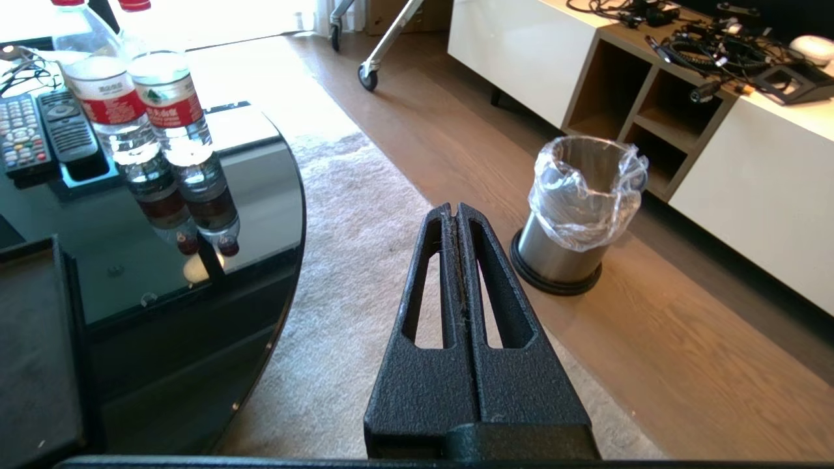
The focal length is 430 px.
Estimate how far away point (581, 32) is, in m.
1.12
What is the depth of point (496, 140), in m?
1.46
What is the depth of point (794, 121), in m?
0.81
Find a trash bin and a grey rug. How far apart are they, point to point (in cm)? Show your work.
Trash bin: at (548, 259), depth: about 98.8 cm
Grey rug: at (300, 419), depth: about 78.9 cm
Offset in the image plane: about 59.5 cm
Depth offset = 98.8 - 78.9 = 19.9 cm
Distance = sqrt(offset in the image plane^2 + depth offset^2) = sqrt(59.5^2 + 19.9^2) = 62.7 cm
